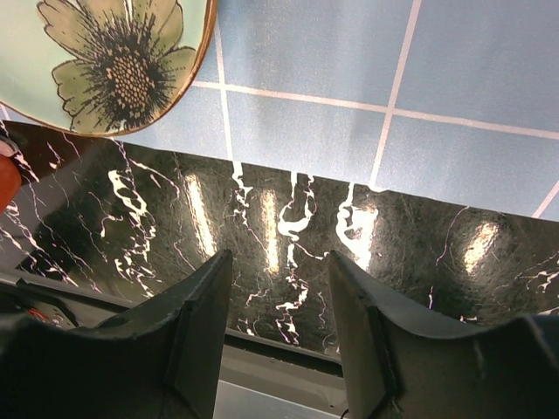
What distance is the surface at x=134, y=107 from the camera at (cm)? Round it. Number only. 17
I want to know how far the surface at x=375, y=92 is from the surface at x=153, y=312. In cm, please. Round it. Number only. 13
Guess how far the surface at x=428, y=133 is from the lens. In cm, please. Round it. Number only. 16
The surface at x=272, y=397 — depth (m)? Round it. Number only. 0.48
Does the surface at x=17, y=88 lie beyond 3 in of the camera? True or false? True
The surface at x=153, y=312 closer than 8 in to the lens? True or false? True
